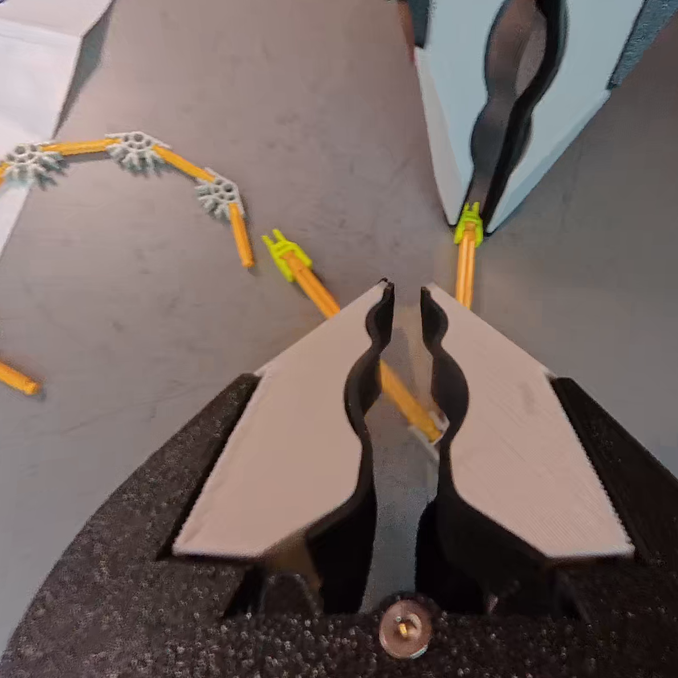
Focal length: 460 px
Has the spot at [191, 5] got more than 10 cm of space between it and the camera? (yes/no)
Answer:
Yes
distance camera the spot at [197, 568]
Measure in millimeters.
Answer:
Around 66 mm.
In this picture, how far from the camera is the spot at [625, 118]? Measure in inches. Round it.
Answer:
The spot at [625, 118] sits about 8 in away.
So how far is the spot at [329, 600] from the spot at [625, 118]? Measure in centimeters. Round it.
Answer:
It comes to 25 cm.
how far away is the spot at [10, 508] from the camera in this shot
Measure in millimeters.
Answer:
Somewhere near 153 mm.
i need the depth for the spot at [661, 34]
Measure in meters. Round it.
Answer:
Approximately 0.23 m.
